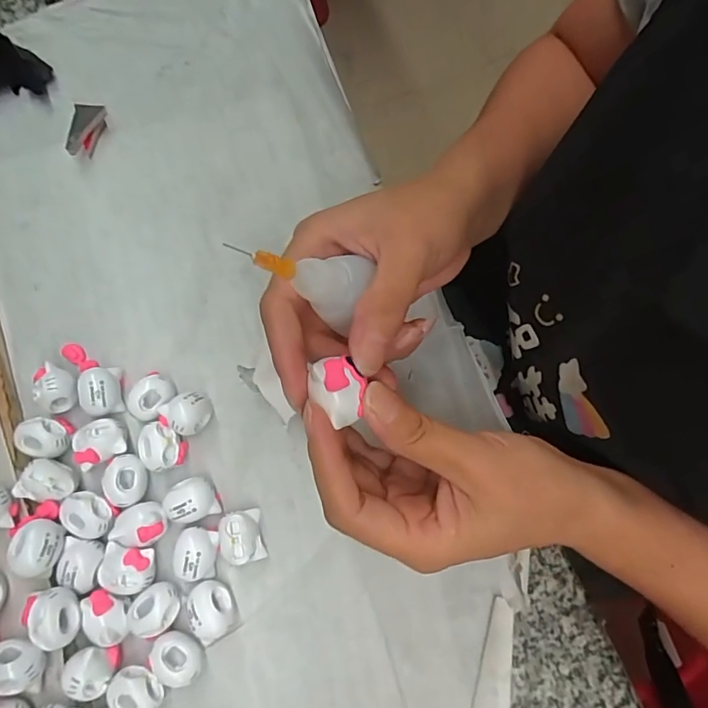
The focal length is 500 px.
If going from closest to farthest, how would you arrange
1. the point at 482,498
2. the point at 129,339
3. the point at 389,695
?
the point at 482,498 < the point at 389,695 < the point at 129,339

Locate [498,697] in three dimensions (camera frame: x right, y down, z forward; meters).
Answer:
(0.068, 0.161, 0.232)

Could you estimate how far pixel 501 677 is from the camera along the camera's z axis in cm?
23.5

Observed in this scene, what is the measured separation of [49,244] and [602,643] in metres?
0.372

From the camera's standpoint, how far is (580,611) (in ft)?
0.826

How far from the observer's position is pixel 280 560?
25.2 centimetres

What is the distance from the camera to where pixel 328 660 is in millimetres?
240

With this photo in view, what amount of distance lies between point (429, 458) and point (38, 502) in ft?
0.651

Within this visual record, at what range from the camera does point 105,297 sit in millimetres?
286

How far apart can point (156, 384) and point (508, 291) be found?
7.72 inches

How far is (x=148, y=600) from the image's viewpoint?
0.235 meters

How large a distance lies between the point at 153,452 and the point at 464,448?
158 mm

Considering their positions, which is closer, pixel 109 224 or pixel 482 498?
pixel 482 498

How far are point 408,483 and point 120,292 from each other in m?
0.199

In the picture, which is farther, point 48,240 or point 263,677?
point 48,240

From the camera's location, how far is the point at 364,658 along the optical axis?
24.0 centimetres

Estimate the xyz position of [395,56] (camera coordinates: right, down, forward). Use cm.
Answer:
(12.1, -87.3, 145.1)

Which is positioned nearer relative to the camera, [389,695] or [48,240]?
[389,695]

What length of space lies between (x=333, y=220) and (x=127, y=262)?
15.4 centimetres

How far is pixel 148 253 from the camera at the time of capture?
0.961 feet

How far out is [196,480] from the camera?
25.0 centimetres

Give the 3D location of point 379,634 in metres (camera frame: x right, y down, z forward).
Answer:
(0.012, 0.138, 0.243)

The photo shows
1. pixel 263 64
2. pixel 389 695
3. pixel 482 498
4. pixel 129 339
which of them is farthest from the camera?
pixel 263 64
